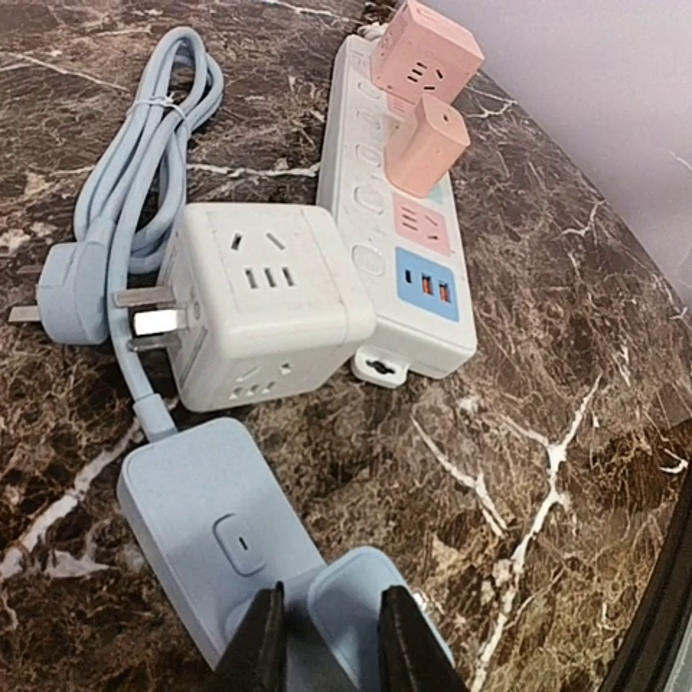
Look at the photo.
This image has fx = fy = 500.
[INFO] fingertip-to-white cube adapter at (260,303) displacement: Left by 22 millimetres; up by 41 millimetres; forward by 73 millimetres
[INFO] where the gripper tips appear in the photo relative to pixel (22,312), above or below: Below
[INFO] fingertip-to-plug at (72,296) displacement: Left by 85 millimetres; up by 43 millimetres; forward by 77 millimetres
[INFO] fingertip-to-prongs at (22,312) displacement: Left by 114 millimetres; up by 35 millimetres; forward by 85 millimetres
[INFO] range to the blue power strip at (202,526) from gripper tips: 54 millimetres
